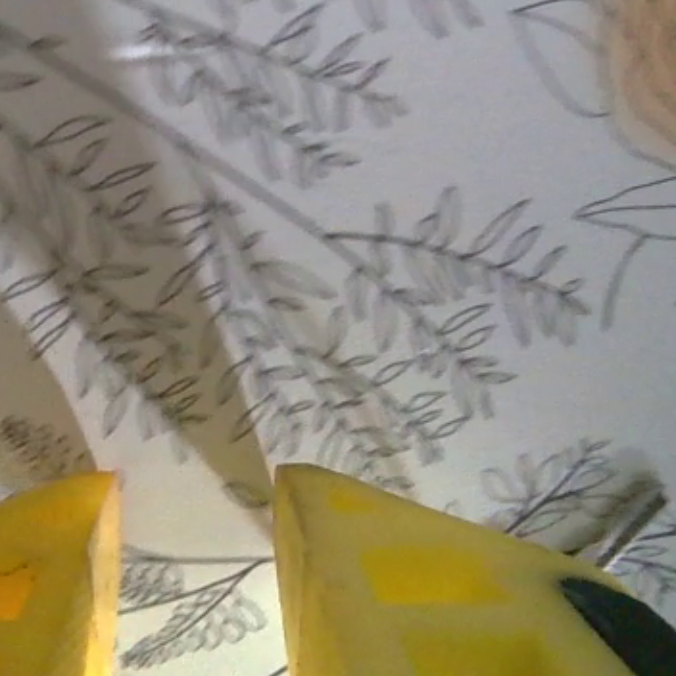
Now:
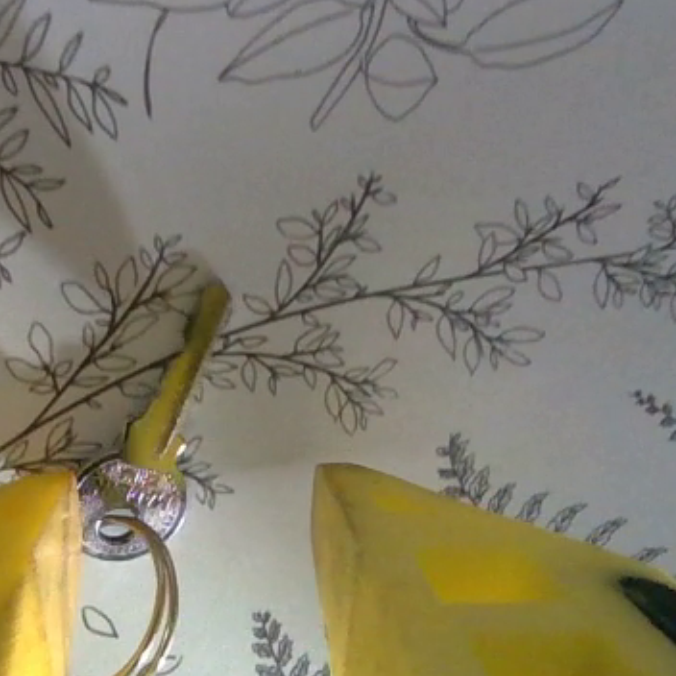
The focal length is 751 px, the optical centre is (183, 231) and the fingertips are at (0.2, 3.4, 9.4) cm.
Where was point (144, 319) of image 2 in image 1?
[554, 514]
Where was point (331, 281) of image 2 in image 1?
out of view
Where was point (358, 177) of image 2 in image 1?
out of view
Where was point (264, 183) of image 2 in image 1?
out of view
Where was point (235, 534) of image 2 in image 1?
out of view
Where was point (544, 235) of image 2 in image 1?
out of view
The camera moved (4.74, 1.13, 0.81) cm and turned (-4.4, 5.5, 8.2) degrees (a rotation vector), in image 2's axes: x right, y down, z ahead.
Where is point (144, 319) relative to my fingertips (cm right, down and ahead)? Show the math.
Same point in image 1: (554, 514)
Lens distortion: small
Corrected for the turn = (554, 514) rotated by (4.4, -5.5, -8.2) degrees = (491, 393)
Disparity in x = 491 - 144 = 347 px
Pixels from centre = 491 - 183 = 308 px
Depth = (focal length * move right - pixels from centre * move ahead) / disparity = (751 * 4.74 - 308 * 0.81) / 347 = (3559.74 - 249.48) / 347 = 3310.26 / 347 = 9.5 cm
Right of the camera = (x - centre x) * depth / focal length = (144 - 183) * 9.5 / 751 = -0.5 cm
Down from the camera = (y - centre y) * depth / focal length = (319 - 231) * 9.5 / 751 = 1.1 cm
From the fingertips = (right, down, depth) - fingertips = (-0.5, 1.1, 9.5) - (0.2, 3.4, 9.4) = (-0.7, -2.3, 0.1) cm
Would closing now pinch that exact spot? no
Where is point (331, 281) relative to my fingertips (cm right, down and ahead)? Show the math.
Same point in image 1: out of view, so can't triangulate
Estimated depth: about 9.6 cm
Right of the camera = (x - centre x) * depth / focal length = (331 - 183) * 9.6 / 751 = 1.9 cm
Down from the camera = (y - centre y) * depth / focal length = (281 - 231) * 9.6 / 751 = 0.6 cm
From the fingertips = (right, down, depth) - fingertips = (1.9, 0.6, 9.6) - (0.2, 3.4, 9.4) = (1.7, -2.8, 0.2) cm
Would closing now pinch that exact spot? no
